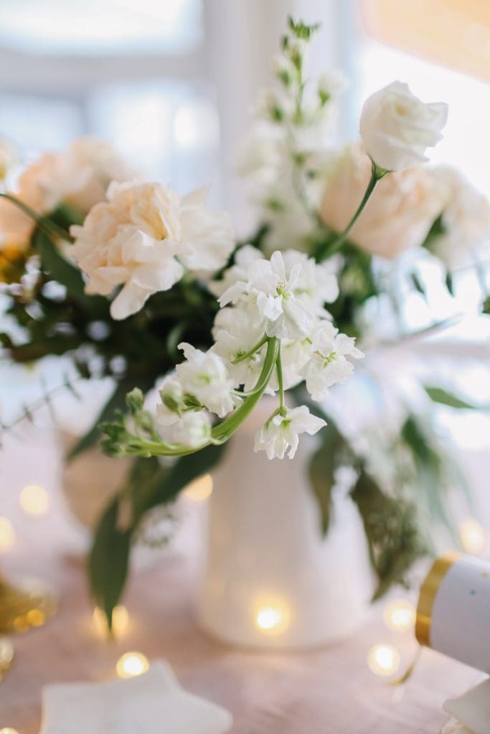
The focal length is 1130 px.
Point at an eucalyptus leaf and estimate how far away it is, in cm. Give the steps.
Position in the image: (142, 499)
Edges: (92, 592), (211, 446)
Apparent span = √((211 - 92)² + (592 - 446)²) = 188 px
True span ≈ 11.1 cm
Depth = focal length · true span / apparent span = 1130 · 11.1 / 188 = 66.7 cm
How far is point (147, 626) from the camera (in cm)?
73.5
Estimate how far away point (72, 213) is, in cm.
64.4
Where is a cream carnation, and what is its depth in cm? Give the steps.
Position in the image: (148, 241)
Edges: (78, 262), (229, 219)
Apparent span = √((229 - 78)² + (262 - 219)²) = 157 px
True span ≈ 7.6 cm
Depth = focal length · true span / apparent span = 1130 · 7.6 / 157 = 54.7 cm
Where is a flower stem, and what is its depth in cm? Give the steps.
Position in the image: (224, 425)
Edges: (131, 454), (278, 352)
Apparent span = √((278 - 131)² + (454 - 352)²) = 179 px
True span ≈ 7.8 cm
Depth = focal length · true span / apparent span = 1130 · 7.8 / 179 = 49.2 cm
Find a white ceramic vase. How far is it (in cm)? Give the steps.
Position in the image: (280, 554)
Edges: (247, 422), (302, 646)
Apparent span = √((302 - 247)² + (646 - 422)²) = 231 px
True span ≈ 14.3 cm
Depth = focal length · true span / apparent span = 1130 · 14.3 / 231 = 70.0 cm
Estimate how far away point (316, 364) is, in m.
0.50
